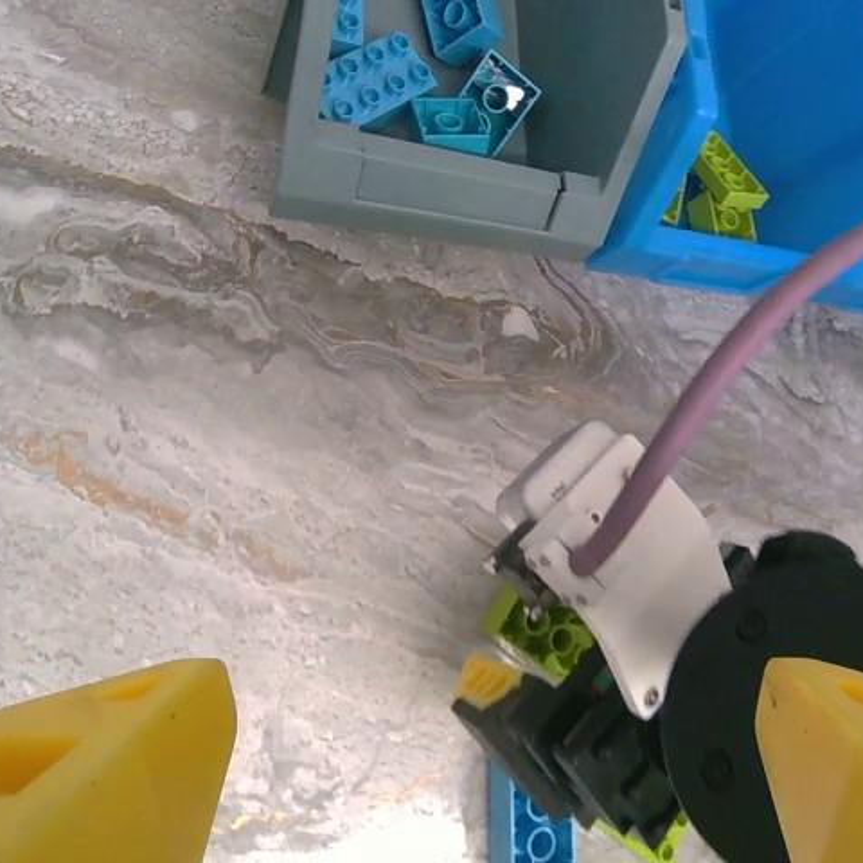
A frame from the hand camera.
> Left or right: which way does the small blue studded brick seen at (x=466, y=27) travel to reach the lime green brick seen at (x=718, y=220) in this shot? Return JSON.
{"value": "right"}
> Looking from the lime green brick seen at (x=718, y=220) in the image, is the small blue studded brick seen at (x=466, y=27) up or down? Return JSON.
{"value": "up"}
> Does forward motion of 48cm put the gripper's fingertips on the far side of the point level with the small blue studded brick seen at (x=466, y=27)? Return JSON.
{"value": true}
